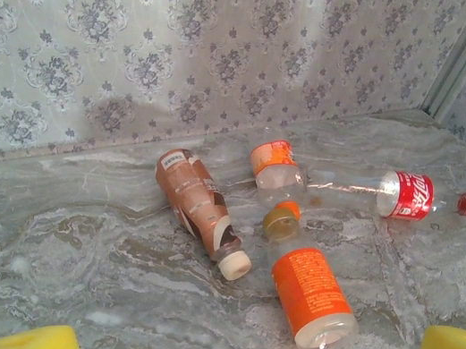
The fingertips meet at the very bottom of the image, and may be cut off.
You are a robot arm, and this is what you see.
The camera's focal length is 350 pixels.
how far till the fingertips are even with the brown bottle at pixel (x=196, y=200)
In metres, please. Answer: 0.282
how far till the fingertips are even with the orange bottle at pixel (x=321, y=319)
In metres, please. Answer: 0.160
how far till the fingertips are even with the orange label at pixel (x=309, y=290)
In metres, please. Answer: 0.186
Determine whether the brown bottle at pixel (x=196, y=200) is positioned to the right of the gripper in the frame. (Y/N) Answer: N
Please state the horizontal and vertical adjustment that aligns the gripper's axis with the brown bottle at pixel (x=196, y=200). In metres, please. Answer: left 0.055, then down 0.079
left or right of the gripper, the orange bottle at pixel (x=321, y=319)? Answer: right
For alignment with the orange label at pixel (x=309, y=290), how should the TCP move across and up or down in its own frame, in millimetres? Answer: right 55, then down 125
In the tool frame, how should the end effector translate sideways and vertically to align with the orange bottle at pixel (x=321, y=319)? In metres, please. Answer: right 0.063, then down 0.135
